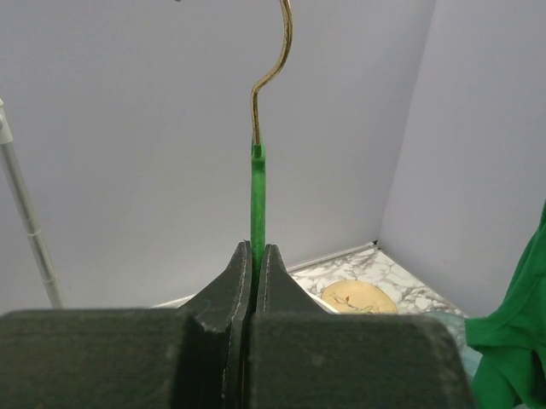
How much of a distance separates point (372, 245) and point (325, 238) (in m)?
0.217

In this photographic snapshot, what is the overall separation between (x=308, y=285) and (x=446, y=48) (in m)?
0.763

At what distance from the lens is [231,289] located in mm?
92

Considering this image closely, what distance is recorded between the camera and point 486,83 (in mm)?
817

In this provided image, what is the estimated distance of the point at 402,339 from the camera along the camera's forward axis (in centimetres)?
3.2

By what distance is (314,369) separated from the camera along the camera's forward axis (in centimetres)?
3.0

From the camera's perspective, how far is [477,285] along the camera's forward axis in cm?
94.4

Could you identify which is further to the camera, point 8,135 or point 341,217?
point 341,217

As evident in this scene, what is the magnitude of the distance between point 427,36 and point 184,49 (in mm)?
684

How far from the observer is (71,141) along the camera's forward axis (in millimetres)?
634

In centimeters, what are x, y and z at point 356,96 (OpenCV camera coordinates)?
(21.9, -30.3, 90.1)

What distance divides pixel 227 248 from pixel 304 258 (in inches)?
11.30

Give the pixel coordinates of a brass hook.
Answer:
[280, 65]

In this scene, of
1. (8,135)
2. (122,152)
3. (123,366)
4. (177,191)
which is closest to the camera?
(123,366)

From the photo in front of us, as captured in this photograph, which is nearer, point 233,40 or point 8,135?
point 8,135

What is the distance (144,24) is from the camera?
1.976 feet

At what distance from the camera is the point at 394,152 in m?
1.077

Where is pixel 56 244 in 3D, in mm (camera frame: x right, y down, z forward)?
(-469, 78, 710)
